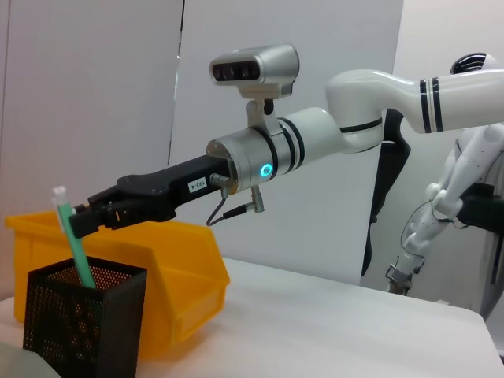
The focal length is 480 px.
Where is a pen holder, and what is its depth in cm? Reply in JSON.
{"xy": [83, 330], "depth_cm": 37.9}
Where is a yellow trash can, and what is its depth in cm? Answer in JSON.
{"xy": [187, 279], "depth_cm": 59.3}
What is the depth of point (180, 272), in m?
0.60
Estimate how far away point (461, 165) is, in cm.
183.1
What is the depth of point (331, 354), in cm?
56.1
